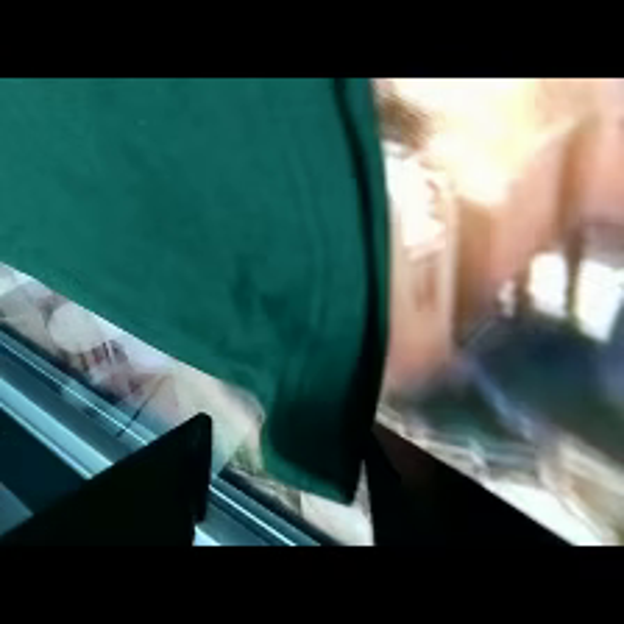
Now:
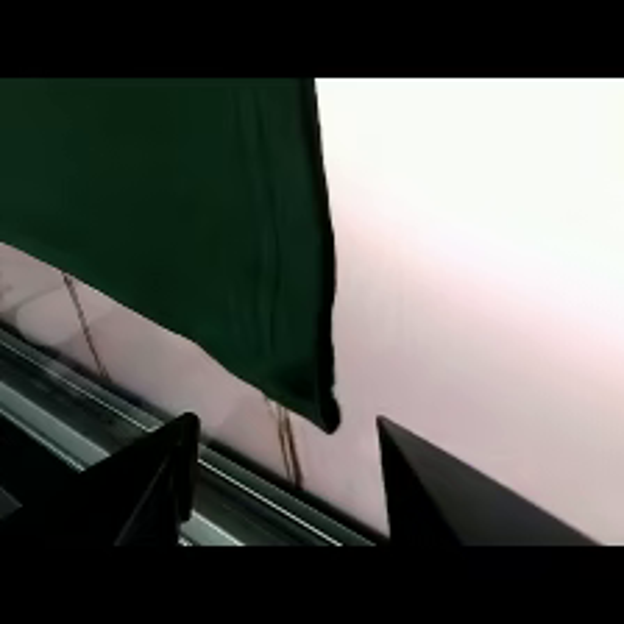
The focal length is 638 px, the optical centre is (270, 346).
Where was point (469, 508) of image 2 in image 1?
on the gripper
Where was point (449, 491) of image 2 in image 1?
on the gripper
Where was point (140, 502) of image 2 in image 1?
on the gripper
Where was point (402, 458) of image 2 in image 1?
on the gripper
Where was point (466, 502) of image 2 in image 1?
on the gripper
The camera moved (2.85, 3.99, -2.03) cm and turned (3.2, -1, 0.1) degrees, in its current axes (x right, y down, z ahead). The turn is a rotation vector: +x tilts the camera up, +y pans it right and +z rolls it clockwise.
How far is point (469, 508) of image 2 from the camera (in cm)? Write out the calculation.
Same point in image 1: it moves with the camera, so can't triangulate
Depth ≈ 11.4 cm
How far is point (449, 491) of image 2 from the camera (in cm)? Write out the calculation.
Same point in image 1: it moves with the camera, so can't triangulate
Depth ≈ 12.1 cm
